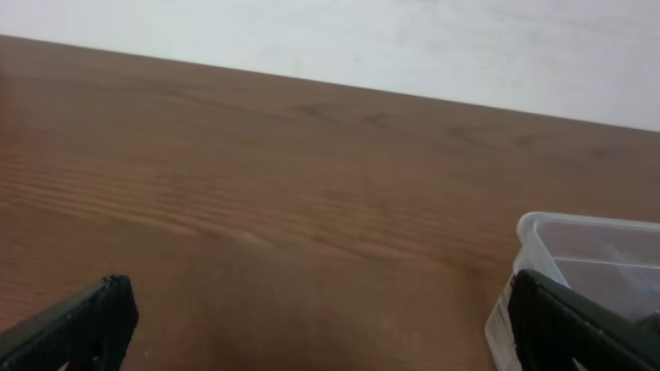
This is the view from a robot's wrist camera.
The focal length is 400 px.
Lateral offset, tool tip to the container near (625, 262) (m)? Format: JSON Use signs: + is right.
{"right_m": 0.206}
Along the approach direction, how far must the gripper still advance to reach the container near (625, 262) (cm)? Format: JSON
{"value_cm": 13.0}
